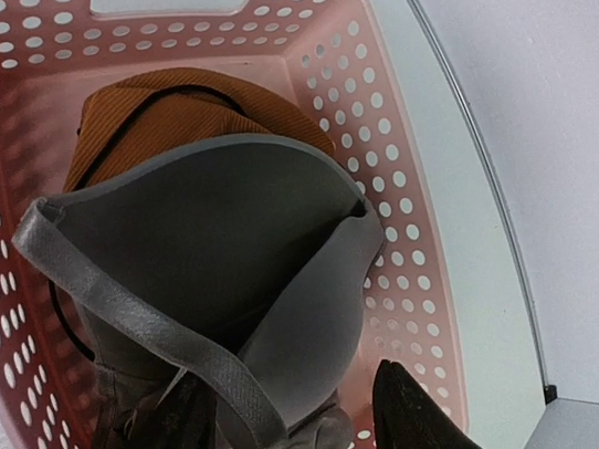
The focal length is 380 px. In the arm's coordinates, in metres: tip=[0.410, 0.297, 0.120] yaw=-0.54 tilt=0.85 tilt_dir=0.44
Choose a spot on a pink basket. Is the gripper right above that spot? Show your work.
Pink basket: pixel (30, 50)
Spot straight below the gripper: (249, 361)
Offset right in the picture ≈ -0.095 m
Offset up in the picture ≈ 0.127 m
Picture right, in the arm's axes = (cos(yaw), sin(yaw)) = (cos(-0.54), sin(-0.54)) = (0.858, -0.514)
Picture up, in the arm's axes = (-sin(yaw), cos(yaw)) = (0.514, 0.858)
Move = offset right · picture right + offset up · picture up = -0.095 · (0.858, -0.514) + 0.127 · (0.514, 0.858) = (-0.016, 0.158) m
New position = tip + move = (0.410, 0.297) + (-0.016, 0.158) = (0.394, 0.455) m
Length of the move = √((-0.016)² + 0.158²) = 0.159 m
Lined up (within 0.02 m)? 0.159 ≥ 0.02, so no
